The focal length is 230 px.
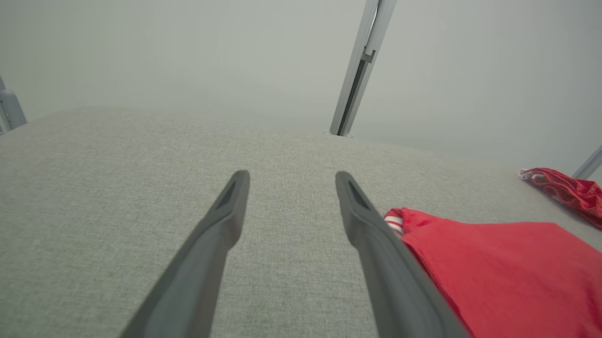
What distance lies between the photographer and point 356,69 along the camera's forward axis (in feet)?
2.215

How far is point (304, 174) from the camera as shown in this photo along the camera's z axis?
0.305 meters

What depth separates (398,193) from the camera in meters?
0.303

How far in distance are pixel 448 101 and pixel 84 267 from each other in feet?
2.942

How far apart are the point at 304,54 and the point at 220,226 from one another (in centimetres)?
64.6

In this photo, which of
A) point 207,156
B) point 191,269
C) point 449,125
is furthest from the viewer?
point 449,125

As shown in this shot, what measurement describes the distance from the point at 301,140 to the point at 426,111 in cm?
55.8

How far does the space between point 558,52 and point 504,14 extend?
0.241 m

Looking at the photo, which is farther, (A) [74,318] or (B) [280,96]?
(B) [280,96]

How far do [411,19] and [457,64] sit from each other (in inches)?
8.04

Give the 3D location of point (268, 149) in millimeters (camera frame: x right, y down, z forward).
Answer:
(-50, -15, 348)

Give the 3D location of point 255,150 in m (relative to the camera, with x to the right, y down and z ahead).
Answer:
(-0.068, -0.012, 0.338)

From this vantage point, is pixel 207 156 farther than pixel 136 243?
Yes

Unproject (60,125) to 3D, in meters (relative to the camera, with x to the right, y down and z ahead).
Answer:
(-0.355, -0.048, 0.323)

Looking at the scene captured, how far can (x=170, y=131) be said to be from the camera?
1.151 feet

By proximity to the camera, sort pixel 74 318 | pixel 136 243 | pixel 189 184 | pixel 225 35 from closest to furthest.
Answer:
pixel 74 318
pixel 136 243
pixel 189 184
pixel 225 35

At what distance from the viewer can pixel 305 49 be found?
63.2 centimetres

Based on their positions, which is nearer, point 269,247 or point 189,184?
point 269,247

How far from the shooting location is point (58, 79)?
61.4 centimetres

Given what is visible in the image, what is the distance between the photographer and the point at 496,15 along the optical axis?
2.005ft

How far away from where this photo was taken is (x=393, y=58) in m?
0.665

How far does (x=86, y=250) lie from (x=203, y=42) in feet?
1.911

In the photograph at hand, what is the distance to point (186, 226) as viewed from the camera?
203mm
